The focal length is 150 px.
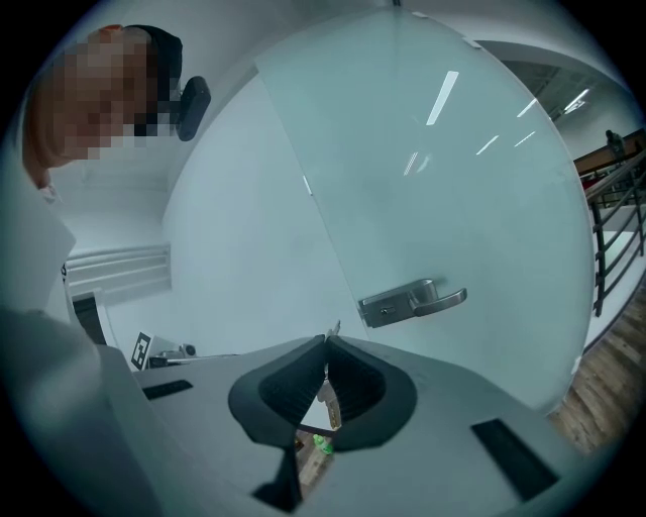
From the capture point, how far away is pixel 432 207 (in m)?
0.275

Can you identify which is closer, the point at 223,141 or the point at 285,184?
the point at 285,184

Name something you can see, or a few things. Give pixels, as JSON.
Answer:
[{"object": "small silver key", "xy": [334, 328]}]

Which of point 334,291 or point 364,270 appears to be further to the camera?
point 334,291

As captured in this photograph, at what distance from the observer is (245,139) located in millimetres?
638

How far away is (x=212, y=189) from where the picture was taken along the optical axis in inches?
30.01

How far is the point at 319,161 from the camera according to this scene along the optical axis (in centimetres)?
35.3

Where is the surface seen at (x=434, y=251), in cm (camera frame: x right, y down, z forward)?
(23.4, -1.5, 28.1)

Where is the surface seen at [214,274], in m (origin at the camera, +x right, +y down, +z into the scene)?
(-0.613, 0.085, 0.747)

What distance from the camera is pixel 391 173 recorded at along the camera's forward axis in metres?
0.299

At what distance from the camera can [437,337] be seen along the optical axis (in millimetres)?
284

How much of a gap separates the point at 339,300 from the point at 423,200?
0.337 meters

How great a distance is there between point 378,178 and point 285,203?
34.0 centimetres

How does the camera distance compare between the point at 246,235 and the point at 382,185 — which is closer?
the point at 382,185

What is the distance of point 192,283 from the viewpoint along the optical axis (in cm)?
91.4

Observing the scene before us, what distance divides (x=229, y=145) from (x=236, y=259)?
69.9 cm

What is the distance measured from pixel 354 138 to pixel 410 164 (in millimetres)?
151

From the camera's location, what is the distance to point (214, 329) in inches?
31.51
